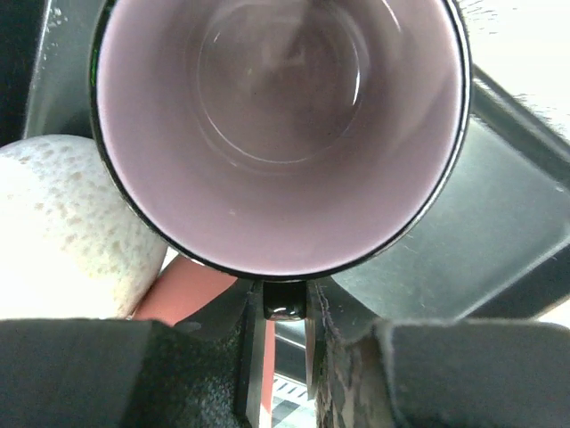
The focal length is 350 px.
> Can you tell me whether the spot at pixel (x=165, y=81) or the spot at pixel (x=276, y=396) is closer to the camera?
the spot at pixel (x=165, y=81)
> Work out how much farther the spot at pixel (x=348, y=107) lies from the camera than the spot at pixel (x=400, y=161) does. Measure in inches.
1.2 inches farther.
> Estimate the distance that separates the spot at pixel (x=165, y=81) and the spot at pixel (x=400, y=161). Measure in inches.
My estimate is 3.0 inches.
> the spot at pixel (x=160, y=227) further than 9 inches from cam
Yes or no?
No
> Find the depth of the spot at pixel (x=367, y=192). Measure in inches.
It's roughly 4.5 inches from the lens.
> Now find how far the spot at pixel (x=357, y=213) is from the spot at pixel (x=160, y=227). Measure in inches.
Straight line: 2.3 inches.
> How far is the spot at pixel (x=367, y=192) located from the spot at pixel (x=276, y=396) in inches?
Best guess: 11.5 inches.
